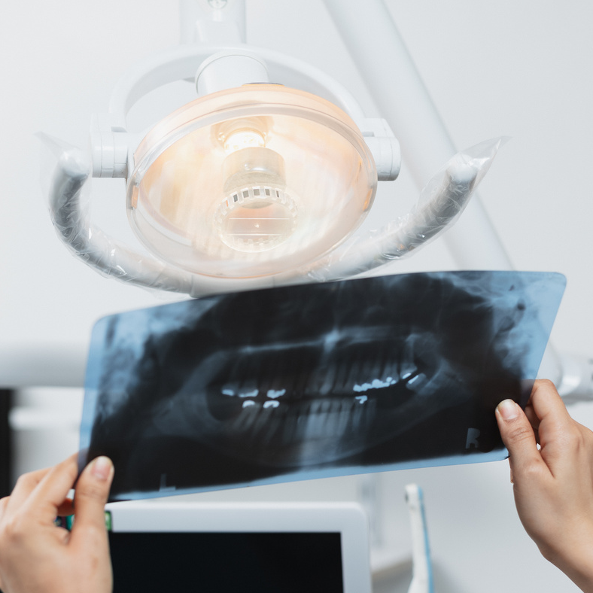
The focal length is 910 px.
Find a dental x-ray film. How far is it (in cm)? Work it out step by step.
Position in the image: (313, 378)
Endpoints: (85, 418), (545, 342)
Size in the image = sqrt((545 - 85)^2 + (418 - 342)^2) = 466 px
Physical size: about 33.1 cm
Depth = focal length * physical size / size in the image = 910 * 33.1 / 466 = 64.6 cm
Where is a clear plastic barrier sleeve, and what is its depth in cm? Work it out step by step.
Position in the image: (416, 221)
Endpoints: (308, 278), (507, 138)
Size in the image = sqrt((507 - 308)^2 + (278 - 138)^2) = 243 px
Physical size: about 16.4 cm
Depth = focal length * physical size / size in the image = 910 * 16.4 / 243 = 61.4 cm
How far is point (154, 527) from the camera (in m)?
0.832
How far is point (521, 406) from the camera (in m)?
0.690
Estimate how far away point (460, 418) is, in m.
0.677
